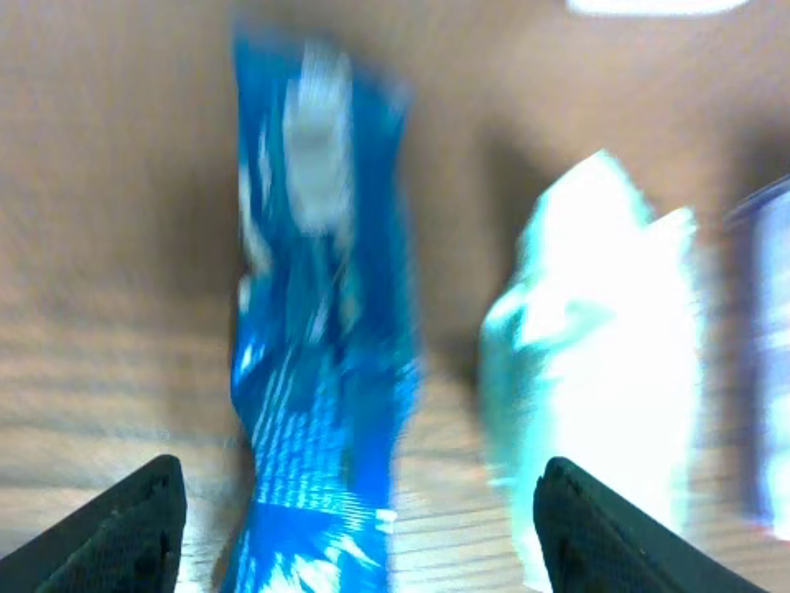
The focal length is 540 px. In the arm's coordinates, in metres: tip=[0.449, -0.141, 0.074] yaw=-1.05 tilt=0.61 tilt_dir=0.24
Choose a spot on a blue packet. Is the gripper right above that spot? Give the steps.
Blue packet: pixel (326, 373)
Where the gripper would land: (321, 448)
Gap right in the picture ≈ 0.001 m
Gap up in the picture ≈ 0.020 m
Picture right, in the arm's axes = (cos(yaw), sin(yaw)) = (cos(-1.05), sin(-1.05)) = (0.498, -0.867)
Picture up, in the arm's axes = (-sin(yaw), cos(yaw)) = (0.867, 0.498)
Move = gap right × picture right + gap up × picture up = 0.001 × (0.498, -0.867) + 0.020 × (0.867, 0.498) = (0.018, 0.009) m
Goal = tip + move = (0.449, -0.141) + (0.018, 0.009) = (0.467, -0.132) m
Distance to move = √(0.018² + 0.009²) = 0.02012 m
Lined up (within 0.02 m)? 0.02012 ≥ 0.02, so no
